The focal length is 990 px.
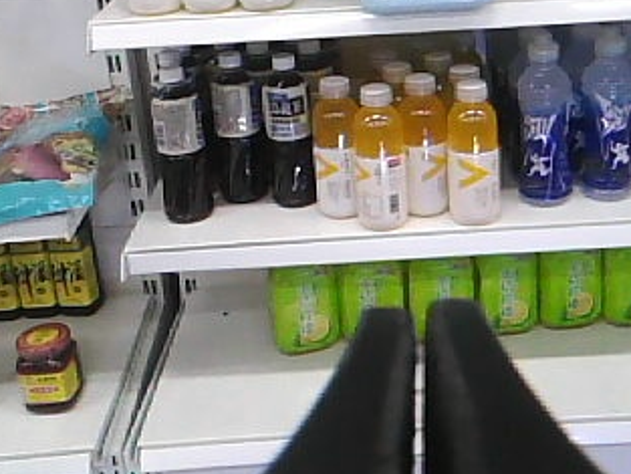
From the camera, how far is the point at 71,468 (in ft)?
4.513

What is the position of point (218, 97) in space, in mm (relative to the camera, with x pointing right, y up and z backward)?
(-129, 185, -1335)

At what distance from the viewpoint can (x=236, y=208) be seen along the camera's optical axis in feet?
4.521

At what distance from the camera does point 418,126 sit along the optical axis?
1.249 meters

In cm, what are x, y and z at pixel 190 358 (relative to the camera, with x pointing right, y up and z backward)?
(-18.2, -17.6, -153.2)

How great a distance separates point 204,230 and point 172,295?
0.370 meters

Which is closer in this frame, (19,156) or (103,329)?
(19,156)

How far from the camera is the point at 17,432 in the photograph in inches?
55.78

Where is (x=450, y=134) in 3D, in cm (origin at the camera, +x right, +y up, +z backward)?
(16.9, 12.7, -123.5)

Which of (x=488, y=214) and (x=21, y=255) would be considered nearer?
(x=488, y=214)

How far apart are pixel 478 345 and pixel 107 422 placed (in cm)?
135.6

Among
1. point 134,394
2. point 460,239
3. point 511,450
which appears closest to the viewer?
point 511,450

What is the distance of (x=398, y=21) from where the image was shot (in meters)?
1.126

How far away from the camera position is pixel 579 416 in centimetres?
132.2

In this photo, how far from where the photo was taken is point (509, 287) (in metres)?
1.456

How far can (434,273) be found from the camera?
1.432 meters

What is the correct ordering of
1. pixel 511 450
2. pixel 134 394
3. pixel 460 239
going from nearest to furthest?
pixel 511 450
pixel 460 239
pixel 134 394

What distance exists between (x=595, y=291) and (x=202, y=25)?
717 millimetres

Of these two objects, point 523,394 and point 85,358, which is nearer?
point 523,394

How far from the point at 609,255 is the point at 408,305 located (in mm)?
305

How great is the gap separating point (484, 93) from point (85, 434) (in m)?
0.692

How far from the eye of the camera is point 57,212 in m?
1.262

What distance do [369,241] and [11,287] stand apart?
2.189 feet
